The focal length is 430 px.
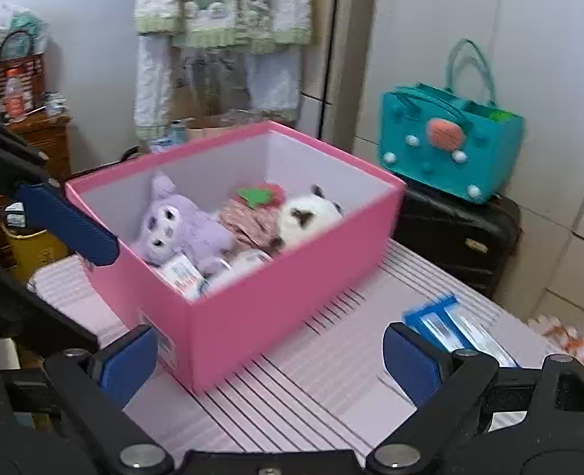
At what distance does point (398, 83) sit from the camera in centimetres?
113.1

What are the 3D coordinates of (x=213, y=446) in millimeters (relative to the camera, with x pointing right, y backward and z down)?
(-58, -297, 159)

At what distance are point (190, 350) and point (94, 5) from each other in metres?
1.636

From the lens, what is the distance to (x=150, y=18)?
1014 mm

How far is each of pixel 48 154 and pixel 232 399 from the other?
1.239 metres

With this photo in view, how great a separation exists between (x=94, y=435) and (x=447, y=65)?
3.799 feet

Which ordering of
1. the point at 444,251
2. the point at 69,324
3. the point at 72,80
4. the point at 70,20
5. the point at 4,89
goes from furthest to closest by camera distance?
the point at 72,80, the point at 70,20, the point at 4,89, the point at 444,251, the point at 69,324

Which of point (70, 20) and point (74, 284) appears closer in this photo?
point (74, 284)

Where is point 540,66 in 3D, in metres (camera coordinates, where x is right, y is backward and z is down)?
(0.605, -0.859, -0.408)

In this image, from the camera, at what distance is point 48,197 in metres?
0.179

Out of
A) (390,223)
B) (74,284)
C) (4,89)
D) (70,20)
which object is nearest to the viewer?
(74,284)

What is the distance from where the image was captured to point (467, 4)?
0.911 meters

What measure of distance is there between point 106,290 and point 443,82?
99.2cm

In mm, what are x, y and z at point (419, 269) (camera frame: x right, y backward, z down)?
(157, -513, 39)

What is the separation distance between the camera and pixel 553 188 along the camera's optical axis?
953 mm

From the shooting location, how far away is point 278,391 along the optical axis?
34.9 cm

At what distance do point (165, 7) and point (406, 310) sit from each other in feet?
3.290

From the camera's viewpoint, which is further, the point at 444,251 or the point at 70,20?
the point at 70,20

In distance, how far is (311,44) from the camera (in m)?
1.390

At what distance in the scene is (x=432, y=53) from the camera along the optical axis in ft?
3.383

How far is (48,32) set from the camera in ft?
4.341

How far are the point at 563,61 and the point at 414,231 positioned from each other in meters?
0.570

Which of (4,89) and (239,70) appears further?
(239,70)
